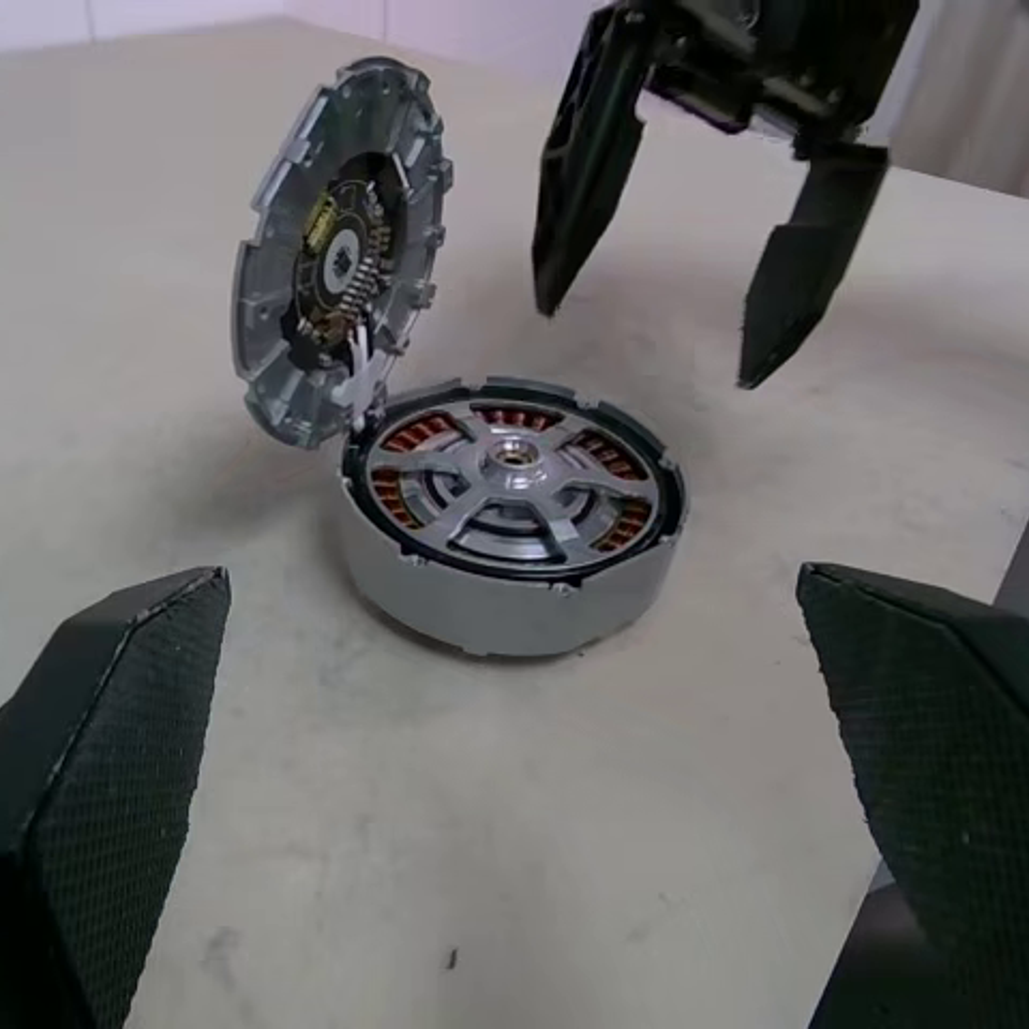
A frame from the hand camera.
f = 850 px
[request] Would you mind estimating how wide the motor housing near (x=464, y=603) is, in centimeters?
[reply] 8.5
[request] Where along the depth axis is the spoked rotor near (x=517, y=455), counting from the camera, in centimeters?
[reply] 22.8
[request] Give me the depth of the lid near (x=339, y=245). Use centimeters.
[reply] 19.9
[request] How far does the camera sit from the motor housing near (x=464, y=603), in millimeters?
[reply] 197
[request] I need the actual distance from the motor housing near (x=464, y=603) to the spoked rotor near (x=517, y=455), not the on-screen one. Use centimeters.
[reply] 5.1
